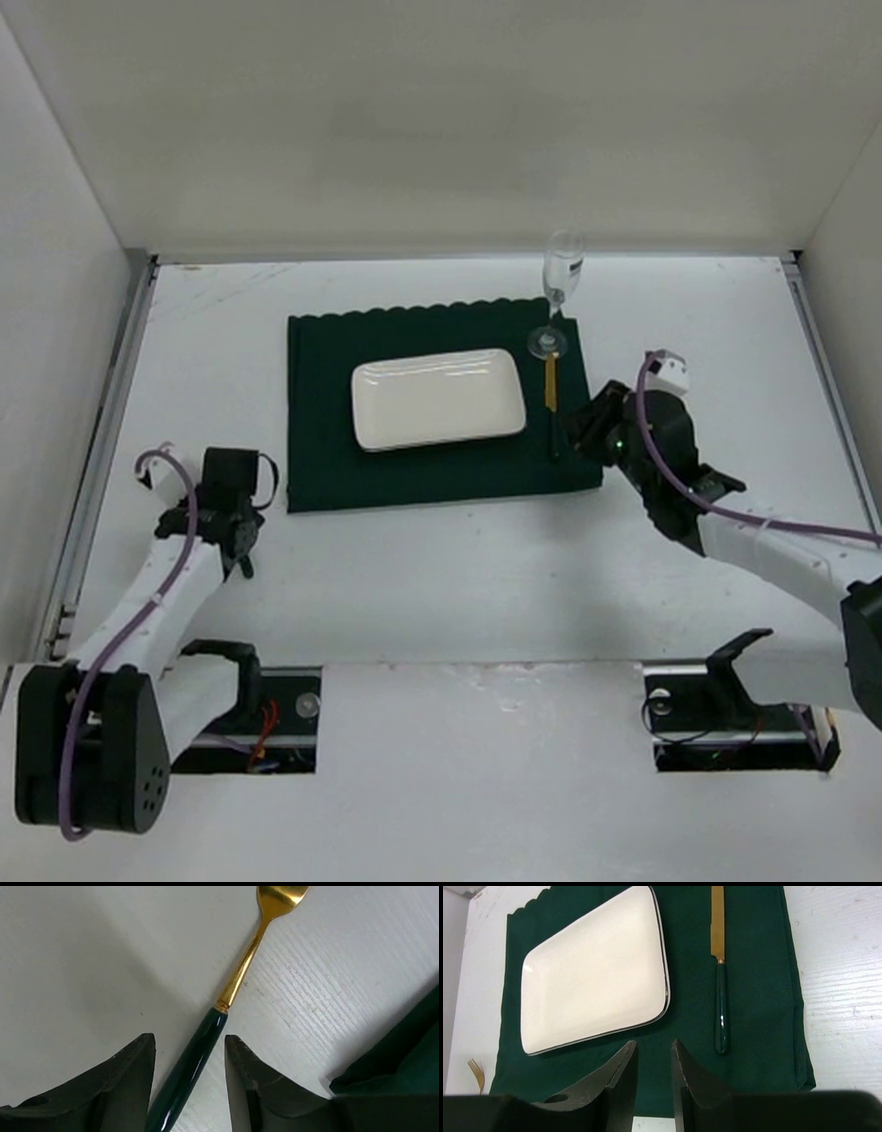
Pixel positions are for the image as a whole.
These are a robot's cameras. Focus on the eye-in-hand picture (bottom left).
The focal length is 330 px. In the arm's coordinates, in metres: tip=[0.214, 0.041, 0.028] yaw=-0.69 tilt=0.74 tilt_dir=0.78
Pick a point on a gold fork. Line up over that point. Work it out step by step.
Gold fork: at (272, 906)
Going straight down, the gripper lands at: (192, 1029)
Gap right in the image ≈ 0.041 m
Gap up in the image ≈ 0.061 m
Image right, in the arm's axes = (cos(yaw), sin(yaw)) = (cos(-0.69), sin(-0.69)) = (0.771, -0.637)
Image up, in the arm's axes = (-sin(yaw), cos(yaw)) = (0.637, 0.771)
Move = gap right × image right + gap up × image up = 0.041 × (0.771, -0.637) + 0.061 × (0.637, 0.771) = (0.070, 0.021) m
Goal = tip + move = (0.214, 0.041) + (0.070, 0.021) = (0.284, 0.062) m
Distance to move = √(0.070² + 0.021²) = 0.073 m
Already lined up (within 0.02 m)? 0.073 ≥ 0.02, so no
